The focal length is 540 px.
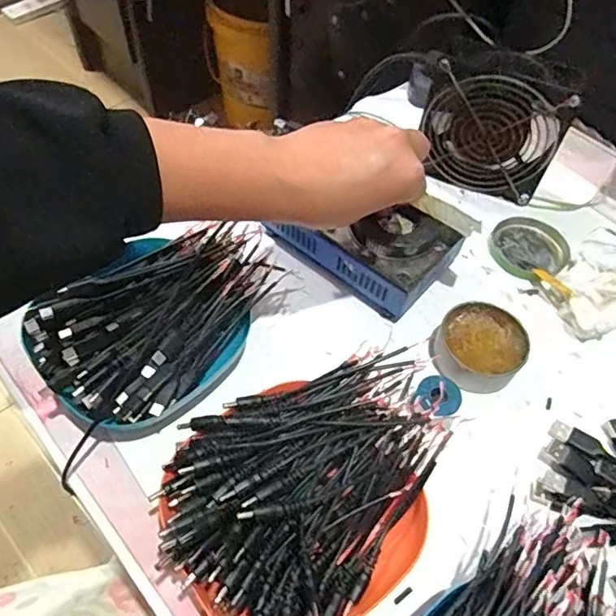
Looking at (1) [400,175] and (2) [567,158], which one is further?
(2) [567,158]

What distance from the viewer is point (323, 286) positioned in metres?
0.45

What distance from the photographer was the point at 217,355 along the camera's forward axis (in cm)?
37.5

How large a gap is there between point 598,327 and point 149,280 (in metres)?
0.34

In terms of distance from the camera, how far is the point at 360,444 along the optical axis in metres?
0.33

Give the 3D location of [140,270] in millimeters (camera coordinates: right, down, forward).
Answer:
(-120, -27, 390)

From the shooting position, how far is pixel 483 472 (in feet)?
1.20

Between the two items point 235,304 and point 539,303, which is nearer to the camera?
point 235,304

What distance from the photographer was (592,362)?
418 mm

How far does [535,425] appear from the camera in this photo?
38.5cm

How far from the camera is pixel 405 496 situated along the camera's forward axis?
0.32 metres

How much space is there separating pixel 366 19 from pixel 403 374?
489 mm

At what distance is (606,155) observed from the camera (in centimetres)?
56.5

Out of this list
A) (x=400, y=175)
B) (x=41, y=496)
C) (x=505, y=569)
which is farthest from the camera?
(x=41, y=496)

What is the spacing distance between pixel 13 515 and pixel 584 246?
0.85 metres

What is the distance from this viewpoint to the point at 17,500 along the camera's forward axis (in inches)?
32.62

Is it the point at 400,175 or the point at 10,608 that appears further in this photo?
the point at 10,608

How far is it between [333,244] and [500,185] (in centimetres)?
19.8

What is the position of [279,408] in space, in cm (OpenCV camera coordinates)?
(-1.8, 6.2, 33.5)

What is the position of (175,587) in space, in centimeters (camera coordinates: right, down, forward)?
(-7.6, 16.0, 31.3)

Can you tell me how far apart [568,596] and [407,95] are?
50.7 cm

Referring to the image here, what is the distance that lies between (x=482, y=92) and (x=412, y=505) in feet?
1.09

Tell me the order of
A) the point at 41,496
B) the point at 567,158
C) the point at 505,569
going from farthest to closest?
the point at 41,496 > the point at 567,158 > the point at 505,569
